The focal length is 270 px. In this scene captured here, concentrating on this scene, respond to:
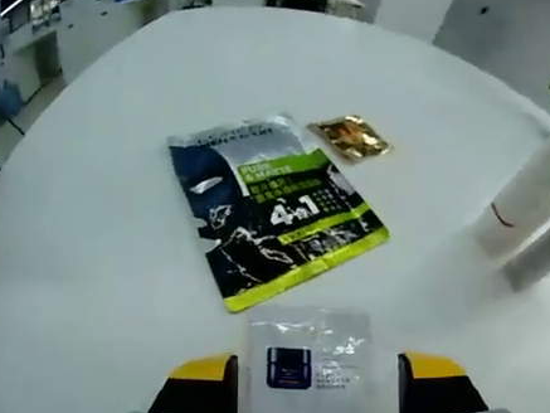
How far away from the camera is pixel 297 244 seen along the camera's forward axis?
6.24 inches

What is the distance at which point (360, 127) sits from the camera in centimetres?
25.1

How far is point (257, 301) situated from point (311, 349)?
0.126 ft

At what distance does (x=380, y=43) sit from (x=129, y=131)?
620 millimetres

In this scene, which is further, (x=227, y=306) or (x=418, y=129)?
(x=418, y=129)

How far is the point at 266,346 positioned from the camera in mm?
121

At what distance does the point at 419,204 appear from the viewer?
0.195 meters

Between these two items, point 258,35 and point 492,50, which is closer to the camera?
point 258,35

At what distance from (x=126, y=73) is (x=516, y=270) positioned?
1.699 feet

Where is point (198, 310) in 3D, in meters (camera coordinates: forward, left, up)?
(0.131, 0.042, -0.054)

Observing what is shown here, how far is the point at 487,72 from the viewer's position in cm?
186.6

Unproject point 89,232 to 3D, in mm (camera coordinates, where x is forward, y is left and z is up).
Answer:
(154, 131, -12)

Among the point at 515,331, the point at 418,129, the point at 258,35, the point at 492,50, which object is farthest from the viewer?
the point at 492,50

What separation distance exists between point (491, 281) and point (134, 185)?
288 millimetres

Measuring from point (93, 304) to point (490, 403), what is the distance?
0.261 meters

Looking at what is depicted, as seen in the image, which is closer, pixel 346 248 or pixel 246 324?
pixel 246 324

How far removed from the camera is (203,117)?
0.788ft

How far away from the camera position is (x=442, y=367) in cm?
6.7

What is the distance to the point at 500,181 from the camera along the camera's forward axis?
243 mm

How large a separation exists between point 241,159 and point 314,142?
66 millimetres

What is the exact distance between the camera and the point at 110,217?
163 mm

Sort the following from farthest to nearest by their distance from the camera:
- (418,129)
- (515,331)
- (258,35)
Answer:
(258,35) > (418,129) > (515,331)

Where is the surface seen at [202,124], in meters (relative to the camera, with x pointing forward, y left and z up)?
(0.233, 0.068, 0.077)
